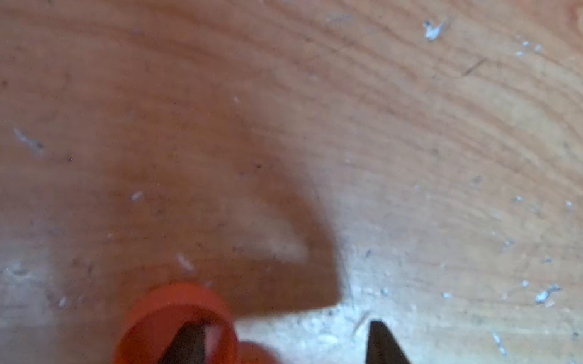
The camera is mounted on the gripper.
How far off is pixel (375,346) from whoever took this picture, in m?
about 0.092 m
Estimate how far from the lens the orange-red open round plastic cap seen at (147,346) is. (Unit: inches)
about 3.9 in
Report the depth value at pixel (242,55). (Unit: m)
about 0.086 m
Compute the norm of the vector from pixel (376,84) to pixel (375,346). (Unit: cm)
about 5.2 cm
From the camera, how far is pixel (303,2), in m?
about 0.086 m
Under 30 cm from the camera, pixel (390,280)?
yes
